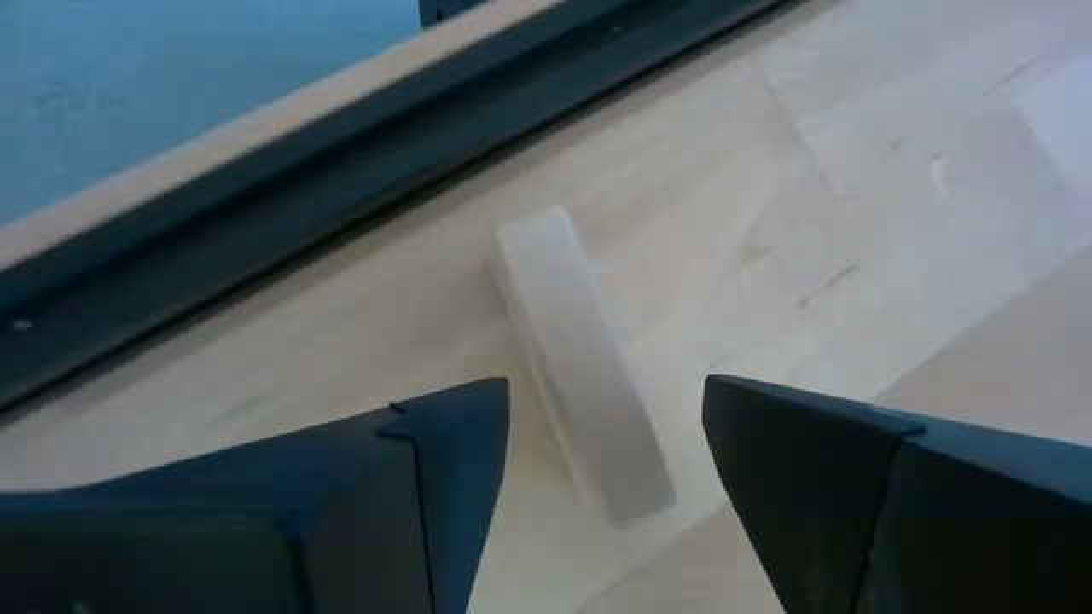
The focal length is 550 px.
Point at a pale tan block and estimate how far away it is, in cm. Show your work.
Pixel: (580, 365)
Opposite edges: (521, 221), (639, 517)
Size in pixels = √((639 - 521)² + (517 - 221)²) = 319 px
Physical size ≈ 7.5 cm
Depth = focal length × physical size / size in pixels = 550 × 7.5 / 319 = 12.9 cm
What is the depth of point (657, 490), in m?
0.129
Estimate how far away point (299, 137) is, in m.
0.113
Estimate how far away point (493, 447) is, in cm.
9.4
